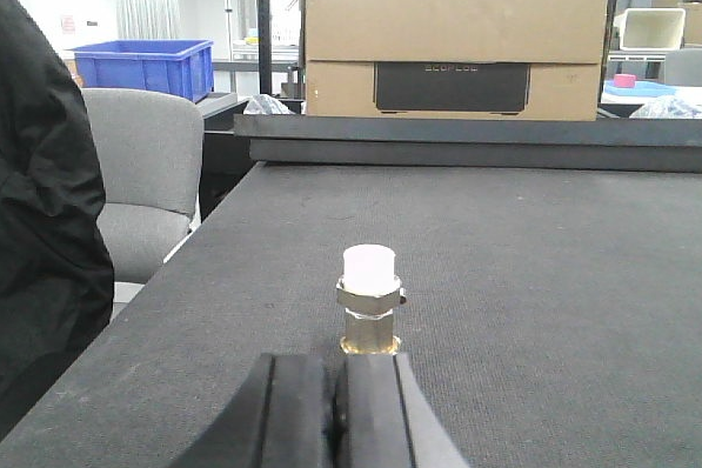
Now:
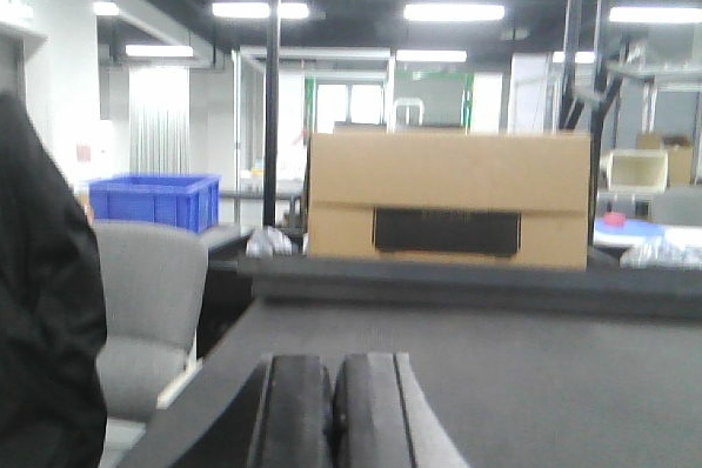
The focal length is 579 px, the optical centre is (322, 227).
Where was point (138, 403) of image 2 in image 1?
[145, 265]
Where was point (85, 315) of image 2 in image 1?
[80, 175]
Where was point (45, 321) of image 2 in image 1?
[40, 182]
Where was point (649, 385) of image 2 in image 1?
[652, 230]
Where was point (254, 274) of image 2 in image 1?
[251, 136]
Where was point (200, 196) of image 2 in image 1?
[192, 63]
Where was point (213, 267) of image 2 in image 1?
[209, 132]
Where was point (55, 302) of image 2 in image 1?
[48, 163]
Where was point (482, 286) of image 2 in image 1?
[487, 143]
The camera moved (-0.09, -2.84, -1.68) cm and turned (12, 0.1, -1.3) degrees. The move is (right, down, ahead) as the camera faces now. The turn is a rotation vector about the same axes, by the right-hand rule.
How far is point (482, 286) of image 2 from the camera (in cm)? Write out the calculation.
Match in image 1: (487, 143)
Lens distortion: small
With the camera's turn undone = (487, 143) rotated by (-12, -0.1, 1.3) degrees = (485, 269)
Parallax in y = 269 - 286 = -17 px
Pixels from centre = 269 - 227 = 42 px
Depth = (focal length × move down - pixels from centre × move ahead) / parallax = (579 × (-2.84) - 42 × (-1.68)) / (-17) = (-1644.36 - (-70.56)) / (-17) = -1573.8 / (-17) = 92.6 cm
